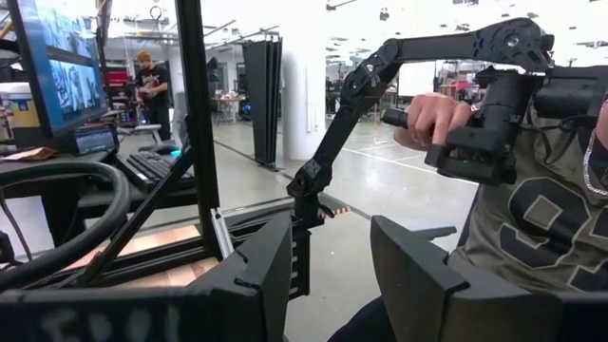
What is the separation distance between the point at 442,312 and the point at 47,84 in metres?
0.921

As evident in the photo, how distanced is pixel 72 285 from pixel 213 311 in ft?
2.187

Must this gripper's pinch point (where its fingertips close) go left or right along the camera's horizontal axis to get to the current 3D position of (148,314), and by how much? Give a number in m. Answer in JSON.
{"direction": "left", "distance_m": 0.029}

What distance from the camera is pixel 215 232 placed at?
24.07 inches

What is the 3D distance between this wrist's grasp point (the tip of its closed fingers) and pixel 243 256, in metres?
0.045

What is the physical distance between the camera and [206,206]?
612 millimetres

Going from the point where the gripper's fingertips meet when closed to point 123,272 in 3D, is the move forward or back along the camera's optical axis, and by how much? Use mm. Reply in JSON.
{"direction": "forward", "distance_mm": 457}

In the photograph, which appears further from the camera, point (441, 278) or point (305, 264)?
point (305, 264)

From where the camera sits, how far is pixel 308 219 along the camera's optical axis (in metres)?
0.759

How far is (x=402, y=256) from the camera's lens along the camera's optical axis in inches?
3.10

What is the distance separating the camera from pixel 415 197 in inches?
130.42

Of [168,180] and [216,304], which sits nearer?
[216,304]

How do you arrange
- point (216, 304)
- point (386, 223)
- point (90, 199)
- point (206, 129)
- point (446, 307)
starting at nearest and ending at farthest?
point (216, 304)
point (446, 307)
point (386, 223)
point (206, 129)
point (90, 199)

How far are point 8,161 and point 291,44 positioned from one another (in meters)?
3.451

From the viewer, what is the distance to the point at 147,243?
0.666 meters

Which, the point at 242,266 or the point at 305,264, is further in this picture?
the point at 305,264

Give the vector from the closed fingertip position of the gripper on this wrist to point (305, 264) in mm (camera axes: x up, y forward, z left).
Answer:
(-206, 654, 13)

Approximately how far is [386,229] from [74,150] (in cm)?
109.9

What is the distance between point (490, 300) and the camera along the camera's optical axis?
0.049 metres

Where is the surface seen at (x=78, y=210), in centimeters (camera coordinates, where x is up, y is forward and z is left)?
(-9.3, 77.5, 58.1)

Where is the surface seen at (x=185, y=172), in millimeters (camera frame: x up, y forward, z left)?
(3, 612, 241)

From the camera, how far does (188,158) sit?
0.575 m

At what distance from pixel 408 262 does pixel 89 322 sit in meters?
0.064

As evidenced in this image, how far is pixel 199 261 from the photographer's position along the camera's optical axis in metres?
0.633

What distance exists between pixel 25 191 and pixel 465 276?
39.23 inches

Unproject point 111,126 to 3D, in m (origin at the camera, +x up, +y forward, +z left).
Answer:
(0.167, 1.085, 0.693)

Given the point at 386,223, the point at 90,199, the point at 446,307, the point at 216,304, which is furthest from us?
the point at 90,199
